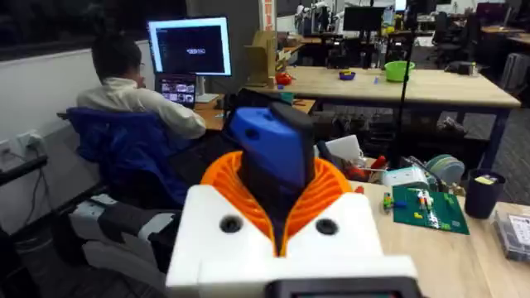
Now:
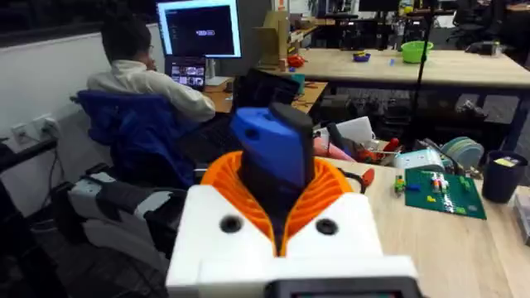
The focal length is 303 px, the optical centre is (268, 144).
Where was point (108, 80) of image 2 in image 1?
[98, 97]
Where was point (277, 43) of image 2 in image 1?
[266, 61]
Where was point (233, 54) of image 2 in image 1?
[223, 72]
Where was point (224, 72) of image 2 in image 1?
[213, 89]
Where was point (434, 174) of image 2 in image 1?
[420, 191]
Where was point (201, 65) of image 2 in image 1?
[191, 83]
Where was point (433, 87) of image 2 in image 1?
[415, 105]
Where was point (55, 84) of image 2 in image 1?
[42, 101]
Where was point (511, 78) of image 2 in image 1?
[487, 96]
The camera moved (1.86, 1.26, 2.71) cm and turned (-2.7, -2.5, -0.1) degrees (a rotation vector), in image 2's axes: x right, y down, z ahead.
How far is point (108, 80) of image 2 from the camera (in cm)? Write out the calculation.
Same point in image 1: (98, 97)
Lens distortion: small
Without the rotation = (98, 97) rotated by (2.7, 2.5, 0.1) degrees = (114, 83)
Shift in x = 114 - 108 = 6 px, too small to triangulate
Depth ≈ 145.4 cm
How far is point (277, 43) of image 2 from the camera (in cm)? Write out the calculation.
Same point in image 1: (266, 61)
Lens distortion: small
Without the rotation = (266, 61) rotated by (2.7, 2.5, 0.1) degrees = (279, 45)
Shift in x = 279 - 277 = 2 px, too small to triangulate
Depth ≈ 235.4 cm
